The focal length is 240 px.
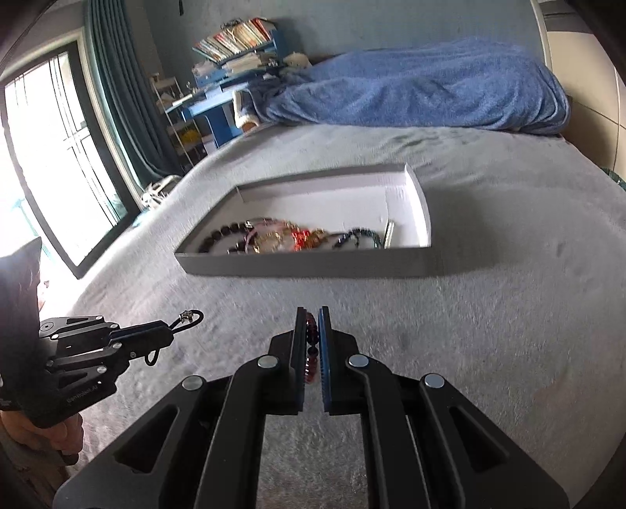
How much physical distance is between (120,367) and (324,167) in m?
0.452

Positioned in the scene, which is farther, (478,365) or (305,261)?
(305,261)

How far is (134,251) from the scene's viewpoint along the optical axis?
14.96 inches

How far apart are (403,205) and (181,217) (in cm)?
41.0

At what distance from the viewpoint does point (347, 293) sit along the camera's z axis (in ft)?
0.692

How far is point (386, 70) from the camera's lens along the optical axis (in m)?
0.738

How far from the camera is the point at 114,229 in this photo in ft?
5.040

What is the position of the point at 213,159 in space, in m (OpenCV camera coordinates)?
(-0.297, -0.300, 0.655)

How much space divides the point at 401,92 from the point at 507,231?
695 millimetres

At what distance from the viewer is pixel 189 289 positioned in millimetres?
268

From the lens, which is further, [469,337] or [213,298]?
[213,298]

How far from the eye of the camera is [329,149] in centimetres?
54.1

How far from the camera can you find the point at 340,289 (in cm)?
21.7

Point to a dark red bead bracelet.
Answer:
(311, 341)

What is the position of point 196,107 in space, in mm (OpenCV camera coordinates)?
(-787, -1039, 1300)

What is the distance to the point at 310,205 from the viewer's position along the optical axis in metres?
0.344

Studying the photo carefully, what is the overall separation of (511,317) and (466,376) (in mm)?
68

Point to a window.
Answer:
(51,165)

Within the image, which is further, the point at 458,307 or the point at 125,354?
the point at 458,307
